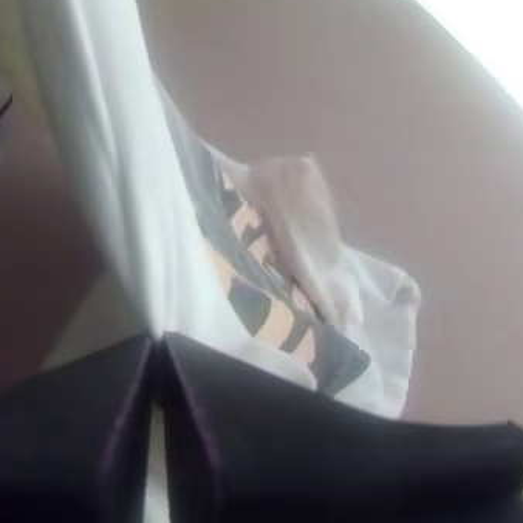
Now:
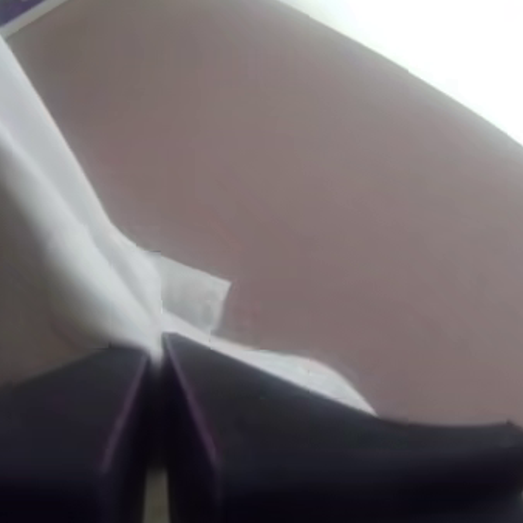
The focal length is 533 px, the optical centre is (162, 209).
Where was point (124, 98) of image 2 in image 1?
[298, 62]
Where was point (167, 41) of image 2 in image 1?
[340, 25]
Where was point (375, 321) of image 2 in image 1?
[477, 311]
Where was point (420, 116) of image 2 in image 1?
out of view
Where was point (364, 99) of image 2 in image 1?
[497, 135]
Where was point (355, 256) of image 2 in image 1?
[471, 256]
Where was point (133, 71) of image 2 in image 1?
[308, 41]
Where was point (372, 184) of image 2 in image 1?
[492, 205]
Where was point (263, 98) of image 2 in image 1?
[419, 104]
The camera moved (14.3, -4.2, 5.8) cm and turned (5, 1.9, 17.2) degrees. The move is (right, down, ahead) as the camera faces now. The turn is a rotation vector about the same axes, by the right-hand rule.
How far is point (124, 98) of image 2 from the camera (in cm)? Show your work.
In image 1: (298, 62)
Lens distortion: too large to triangulate
Depth by eye ≈ 61.5 cm
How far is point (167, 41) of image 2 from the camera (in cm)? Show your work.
In image 1: (340, 25)
Lens distortion: too large to triangulate
Depth by eye ≈ 66.1 cm
